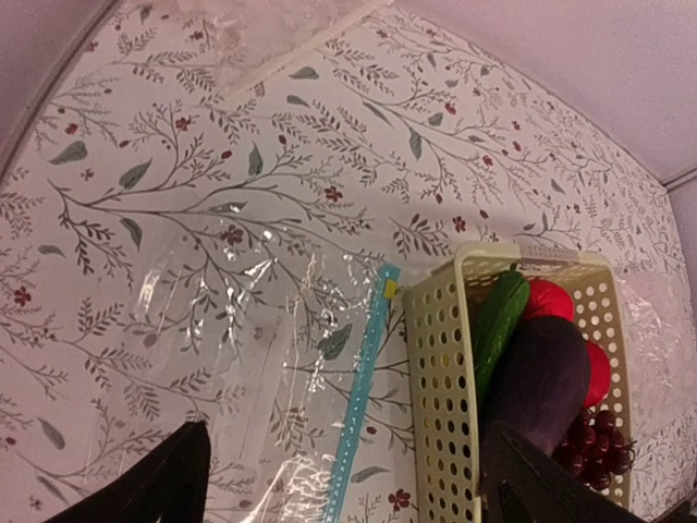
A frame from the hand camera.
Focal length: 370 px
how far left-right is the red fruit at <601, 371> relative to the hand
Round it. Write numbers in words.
right by twenty-two centimetres
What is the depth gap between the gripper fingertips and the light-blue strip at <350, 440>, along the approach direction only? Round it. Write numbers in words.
ten centimetres
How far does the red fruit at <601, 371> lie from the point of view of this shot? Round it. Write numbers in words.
twenty-six centimetres
